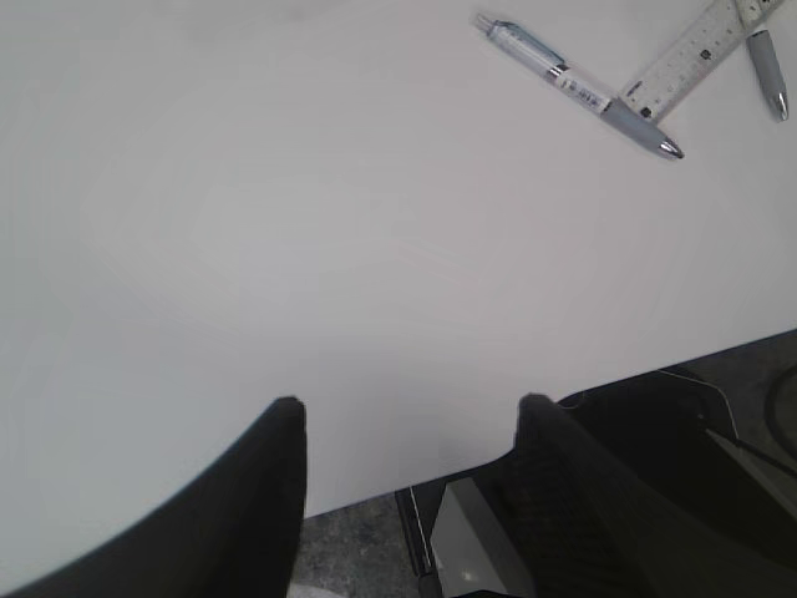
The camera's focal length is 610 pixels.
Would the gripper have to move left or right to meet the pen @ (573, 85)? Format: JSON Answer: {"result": "right"}
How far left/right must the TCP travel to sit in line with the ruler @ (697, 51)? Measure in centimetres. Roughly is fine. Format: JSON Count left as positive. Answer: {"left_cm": -18}
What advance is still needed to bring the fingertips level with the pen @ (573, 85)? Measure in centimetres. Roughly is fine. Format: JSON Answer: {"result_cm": 28}
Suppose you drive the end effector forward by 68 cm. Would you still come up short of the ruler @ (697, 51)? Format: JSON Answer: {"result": false}
